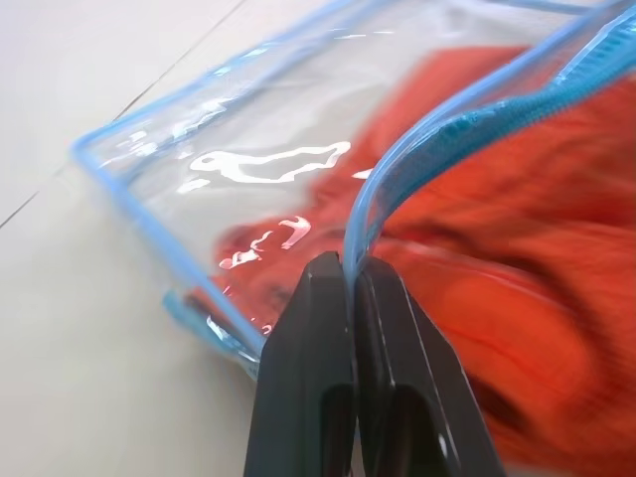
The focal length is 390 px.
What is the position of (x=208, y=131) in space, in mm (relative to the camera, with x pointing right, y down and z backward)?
(-60, -60, -215)

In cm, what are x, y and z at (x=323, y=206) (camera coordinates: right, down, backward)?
(0.2, -1.3, -15.1)

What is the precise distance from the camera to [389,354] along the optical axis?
6.2cm

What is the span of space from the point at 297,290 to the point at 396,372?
0.023 m

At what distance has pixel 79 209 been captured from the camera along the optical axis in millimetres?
200

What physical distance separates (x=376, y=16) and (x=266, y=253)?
0.645 ft

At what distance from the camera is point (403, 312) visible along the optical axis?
6.9 cm

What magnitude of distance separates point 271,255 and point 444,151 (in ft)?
0.223

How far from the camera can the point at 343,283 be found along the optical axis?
0.074 m

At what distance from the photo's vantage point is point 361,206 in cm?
8.5

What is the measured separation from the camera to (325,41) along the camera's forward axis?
244 millimetres

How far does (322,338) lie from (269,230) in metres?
0.085

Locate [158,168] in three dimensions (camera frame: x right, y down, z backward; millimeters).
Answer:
(-84, -38, -205)

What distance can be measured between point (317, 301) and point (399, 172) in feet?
0.117

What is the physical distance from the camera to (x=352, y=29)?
0.807 ft

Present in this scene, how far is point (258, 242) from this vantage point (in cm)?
13.8

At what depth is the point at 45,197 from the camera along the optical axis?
21.0 centimetres
